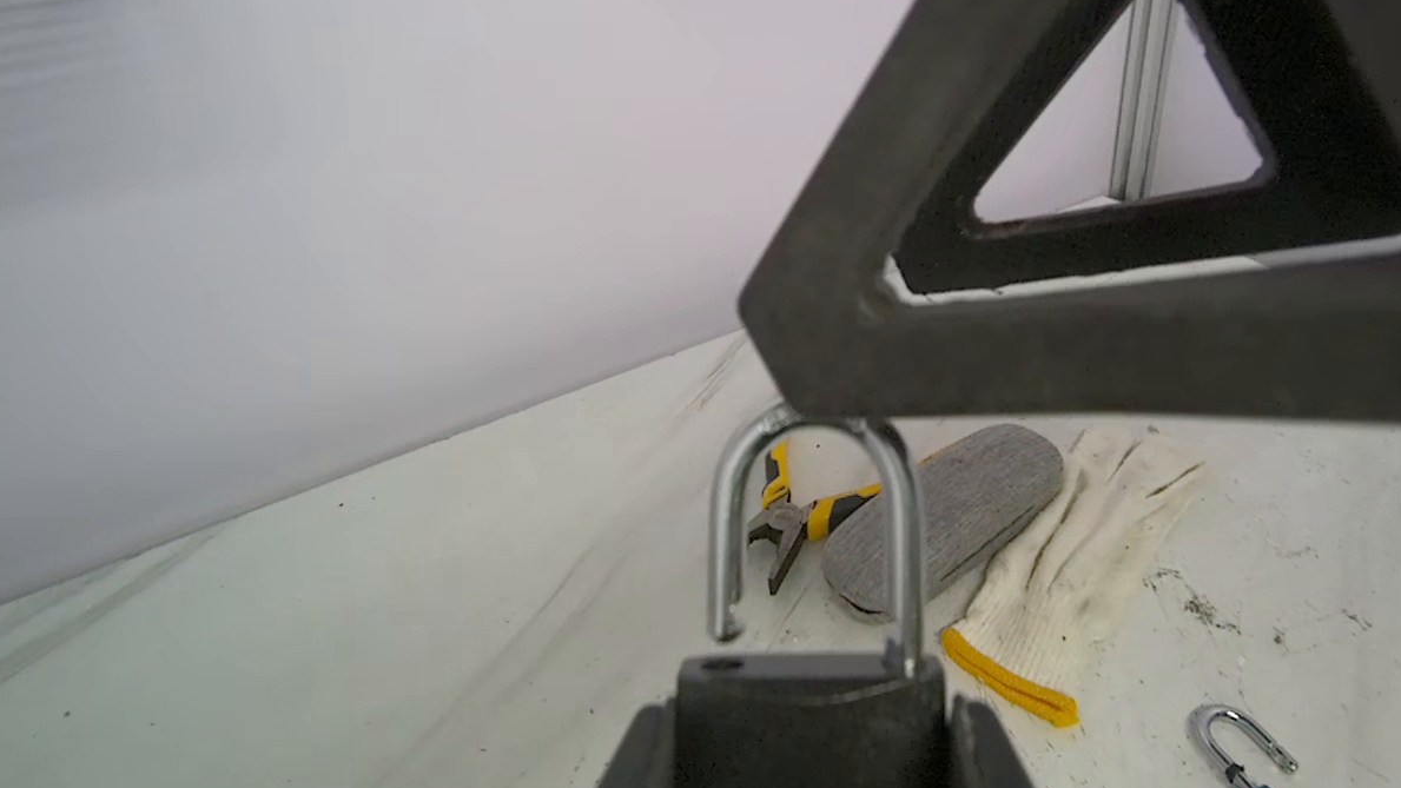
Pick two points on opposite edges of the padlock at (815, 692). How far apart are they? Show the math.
Real size ≈ 3.1 cm
Edges: (676, 695), (942, 691)
Size in the image = √((942 − 676)² + (695 − 691)²) = 266 px
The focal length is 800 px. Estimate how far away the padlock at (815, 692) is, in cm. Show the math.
Depth = focal length × real size / size in the image = 800 × 3.1 / 266 = 9.3 cm
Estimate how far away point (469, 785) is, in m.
0.360
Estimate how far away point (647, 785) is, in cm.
7.9
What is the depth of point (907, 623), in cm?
9.8
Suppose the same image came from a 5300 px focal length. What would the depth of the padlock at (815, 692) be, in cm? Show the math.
Depth = focal length × real size / size in the image = 5300 × 3.1 / 266 = 61.8 cm
